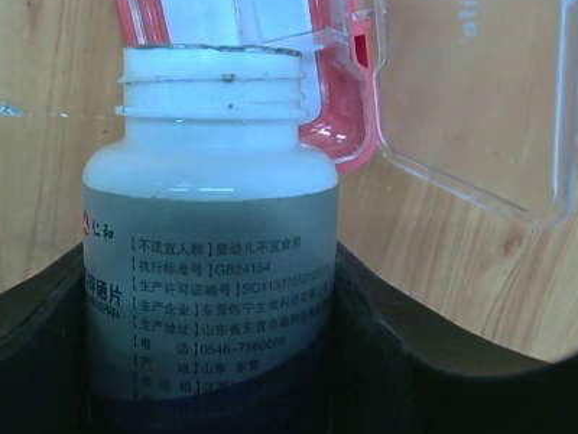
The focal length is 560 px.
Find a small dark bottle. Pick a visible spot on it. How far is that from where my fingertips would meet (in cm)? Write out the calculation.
Where the fingertips would meet: at (214, 245), depth ≈ 14.9 cm
Small dark bottle: at (210, 262), depth ≈ 9.0 cm
Forward = object depth - fingertip depth = 9.0 - 14.9 = -5.9 cm
Right of the fingertips ≈ 0.2 cm
Down from the fingertips ≈ -0.5 cm
Straight-line distance = √(forward² + right² + down²) = √((-5.9)² + 0.2² + (-0.5)²) = 5.9 cm
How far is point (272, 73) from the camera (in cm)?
9.7
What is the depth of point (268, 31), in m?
0.159
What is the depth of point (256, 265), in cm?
9.1
